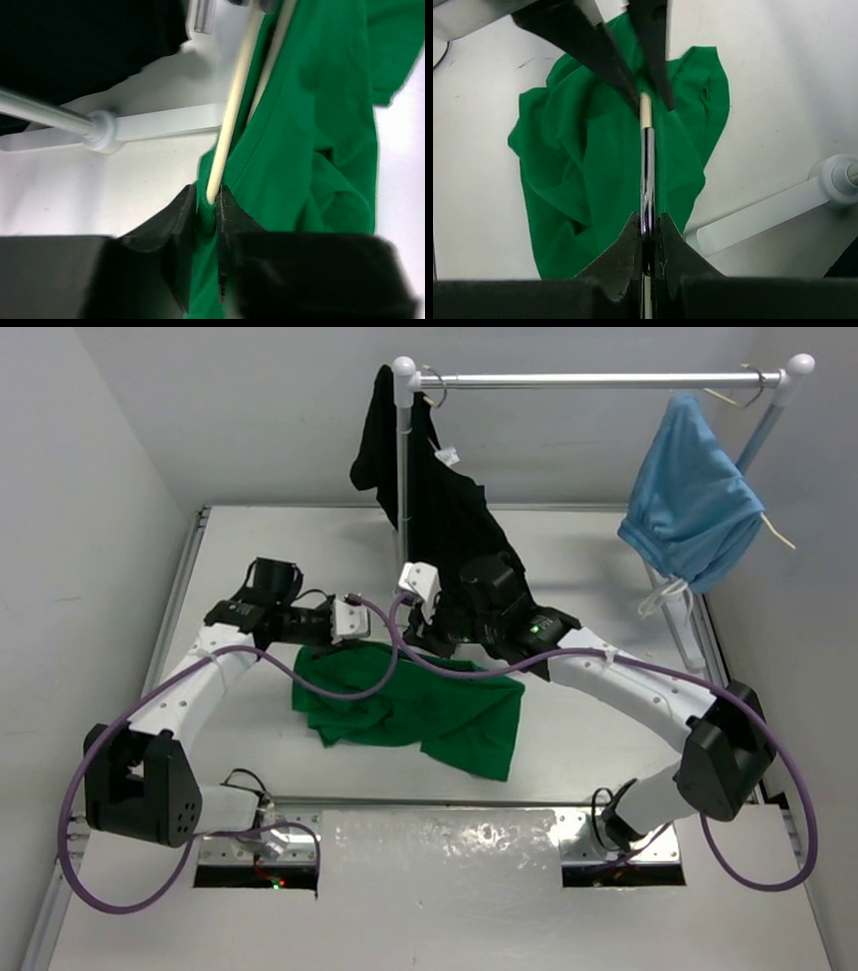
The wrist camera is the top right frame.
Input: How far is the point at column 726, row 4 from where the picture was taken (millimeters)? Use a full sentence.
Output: The point at column 726, row 4 has a depth from the camera of 457mm.
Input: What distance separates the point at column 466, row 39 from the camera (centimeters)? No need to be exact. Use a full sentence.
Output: The distance from the camera to the point at column 466, row 39 is 42cm.
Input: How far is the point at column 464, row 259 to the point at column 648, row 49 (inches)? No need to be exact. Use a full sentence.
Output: The distance separating the point at column 464, row 259 and the point at column 648, row 49 is roughly 12in.
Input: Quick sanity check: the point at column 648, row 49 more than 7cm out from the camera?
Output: Yes
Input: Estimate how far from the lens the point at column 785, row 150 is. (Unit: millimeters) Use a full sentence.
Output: Seen from the camera, the point at column 785, row 150 lies at a depth of 398mm.
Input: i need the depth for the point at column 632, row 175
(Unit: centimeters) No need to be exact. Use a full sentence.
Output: Seen from the camera, the point at column 632, row 175 lies at a depth of 26cm.
